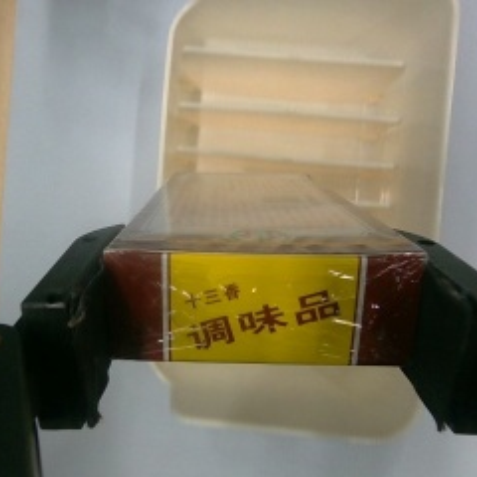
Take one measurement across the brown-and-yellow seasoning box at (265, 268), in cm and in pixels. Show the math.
Actual size ≈ 5.8 cm
Edges: (106, 265), (421, 272)
Size in the image = √((421 − 106)² + (272 − 265)²) = 315 px
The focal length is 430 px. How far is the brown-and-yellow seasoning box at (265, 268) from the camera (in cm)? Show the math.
Distance = focal length × actual size ÷ size in the image = 430 × 5.8 ÷ 315 = 7.9 cm
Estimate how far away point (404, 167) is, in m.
0.233
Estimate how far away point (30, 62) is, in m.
0.300
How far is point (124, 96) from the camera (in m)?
0.301
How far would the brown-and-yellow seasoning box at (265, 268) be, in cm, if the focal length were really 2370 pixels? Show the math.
Distance = focal length × actual size ÷ size in the image = 2370 × 5.8 ÷ 315 = 43.6 cm
